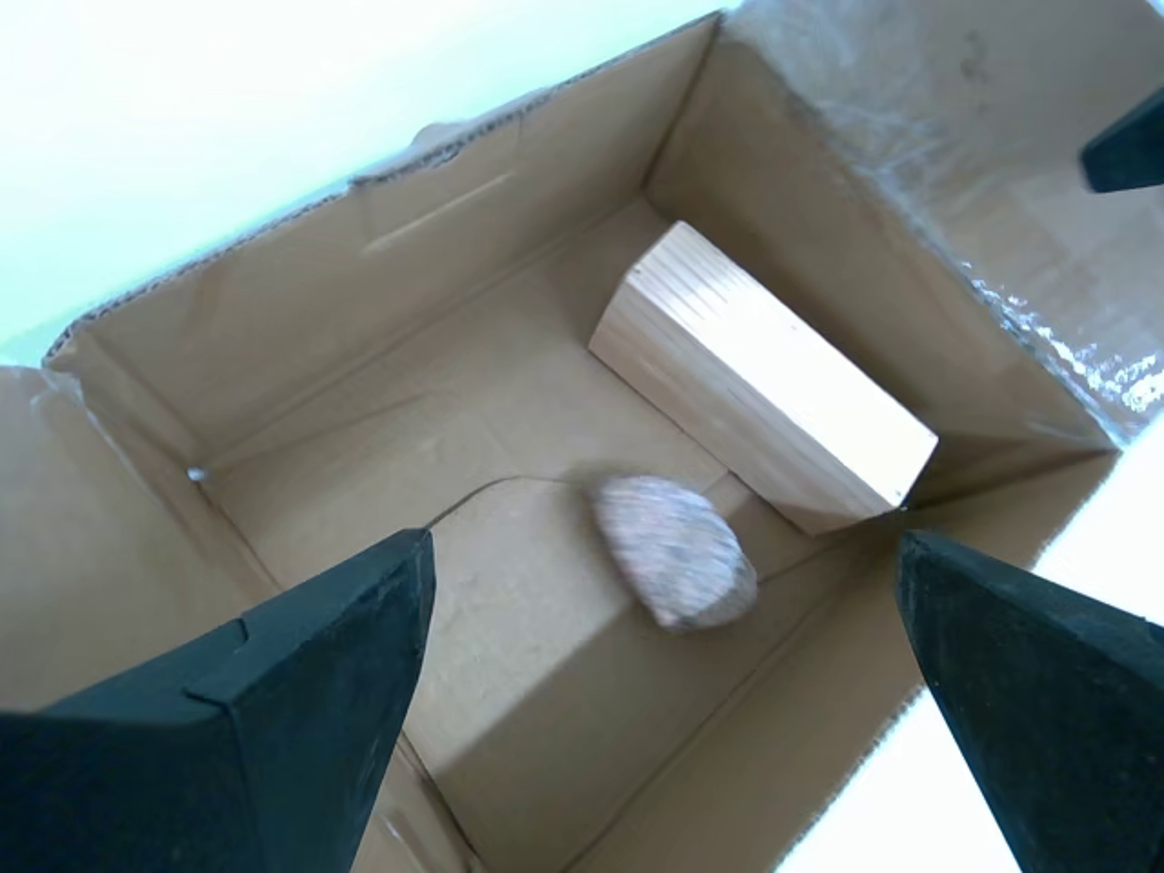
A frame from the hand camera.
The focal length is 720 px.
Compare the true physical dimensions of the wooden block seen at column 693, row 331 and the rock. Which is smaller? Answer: the rock
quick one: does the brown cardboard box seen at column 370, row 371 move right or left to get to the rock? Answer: right
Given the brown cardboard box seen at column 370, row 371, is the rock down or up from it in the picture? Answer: down
